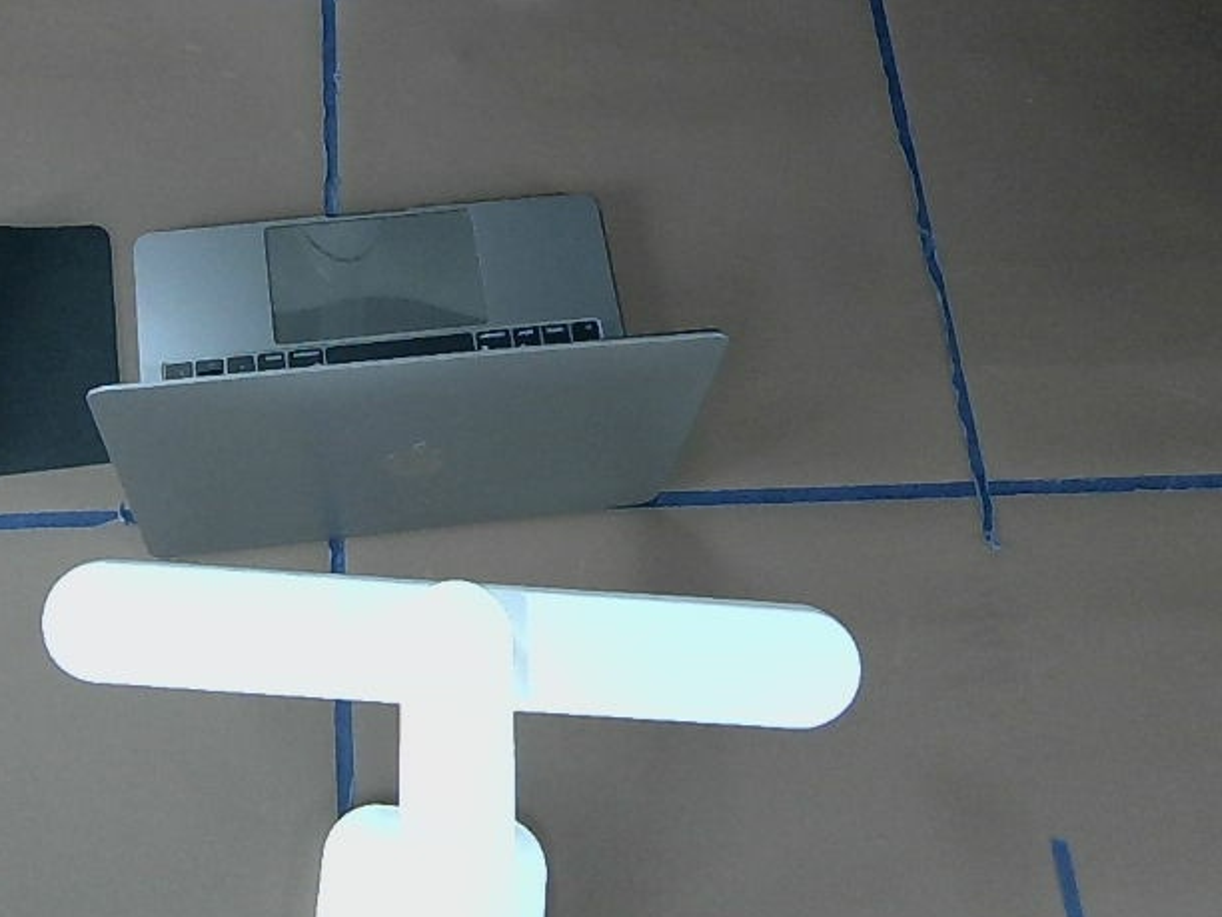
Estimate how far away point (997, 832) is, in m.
0.774
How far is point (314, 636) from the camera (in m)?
0.465
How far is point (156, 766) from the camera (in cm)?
77.2
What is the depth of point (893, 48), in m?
0.996
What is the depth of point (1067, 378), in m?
0.891
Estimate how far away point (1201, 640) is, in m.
0.825
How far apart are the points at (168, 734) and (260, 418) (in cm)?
22.5
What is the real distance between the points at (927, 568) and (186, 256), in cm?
50.1
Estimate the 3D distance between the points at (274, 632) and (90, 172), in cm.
53.6
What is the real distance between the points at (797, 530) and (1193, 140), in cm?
42.4
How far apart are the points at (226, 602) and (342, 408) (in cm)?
21.2
